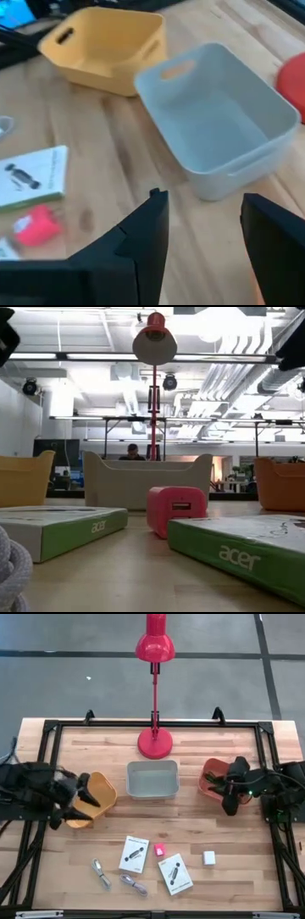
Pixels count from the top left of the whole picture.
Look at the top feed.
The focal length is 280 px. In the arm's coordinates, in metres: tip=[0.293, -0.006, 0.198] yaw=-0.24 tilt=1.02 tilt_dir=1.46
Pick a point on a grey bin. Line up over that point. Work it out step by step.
Grey bin: at (215, 118)
Spot straight below the gripper: (235, 297)
Gap right in the picture ≈ -0.003 m
Gap up in the picture ≈ 0.240 m
Picture right, in the arm's axes = (cos(yaw), sin(yaw)) = (cos(-0.24), sin(-0.24)) = (0.971, -0.238)
Picture up, in the arm's axes = (-sin(yaw), cos(yaw)) = (0.238, 0.971)
Move = gap right × picture right + gap up × picture up = -0.003 × (0.971, -0.238) + 0.240 × (0.238, 0.971) = (0.054, 0.234) m
New position = tip + move = (0.293, -0.006) + (0.054, 0.234) = (0.347, 0.228) m
Distance to move = √(0.054² + 0.234²) = 0.240 m
Lined up before the move (within 0.02 m)? 0.240 ≥ 0.02, so no
